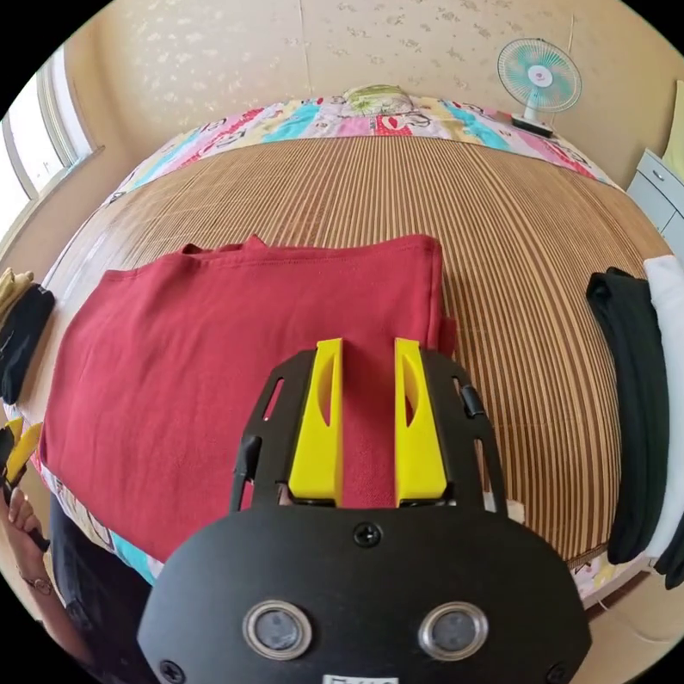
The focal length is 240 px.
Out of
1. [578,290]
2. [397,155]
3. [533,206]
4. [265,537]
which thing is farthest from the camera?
[397,155]

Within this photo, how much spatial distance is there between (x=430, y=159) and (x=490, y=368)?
1.695ft

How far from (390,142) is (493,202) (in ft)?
1.205

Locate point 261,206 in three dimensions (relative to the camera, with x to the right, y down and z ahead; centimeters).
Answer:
(-15.3, -25.1, 39.8)

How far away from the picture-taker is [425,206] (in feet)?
1.132

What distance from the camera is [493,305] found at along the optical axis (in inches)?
9.55

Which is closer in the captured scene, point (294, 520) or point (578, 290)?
point (294, 520)

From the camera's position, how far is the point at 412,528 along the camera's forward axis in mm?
43

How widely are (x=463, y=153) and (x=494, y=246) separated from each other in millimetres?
415

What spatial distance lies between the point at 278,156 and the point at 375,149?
0.856 ft

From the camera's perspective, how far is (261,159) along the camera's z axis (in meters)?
0.534

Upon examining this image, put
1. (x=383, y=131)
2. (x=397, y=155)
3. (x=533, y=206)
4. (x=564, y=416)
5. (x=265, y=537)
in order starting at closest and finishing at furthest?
(x=265, y=537) → (x=564, y=416) → (x=533, y=206) → (x=397, y=155) → (x=383, y=131)

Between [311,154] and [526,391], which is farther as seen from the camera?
[311,154]

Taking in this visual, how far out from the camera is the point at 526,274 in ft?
0.866

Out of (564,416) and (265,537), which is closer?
(265,537)

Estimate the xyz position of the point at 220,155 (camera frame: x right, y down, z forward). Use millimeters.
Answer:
(-433, -637, 630)

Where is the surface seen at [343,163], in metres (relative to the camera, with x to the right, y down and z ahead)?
(-0.005, -0.402, 0.461)

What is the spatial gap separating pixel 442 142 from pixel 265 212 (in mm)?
559

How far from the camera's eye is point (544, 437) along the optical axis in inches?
6.58

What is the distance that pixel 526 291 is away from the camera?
0.251 meters

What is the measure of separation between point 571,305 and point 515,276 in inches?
3.71

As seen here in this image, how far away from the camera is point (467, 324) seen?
9.23 inches

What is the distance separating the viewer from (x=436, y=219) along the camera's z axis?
0.326m
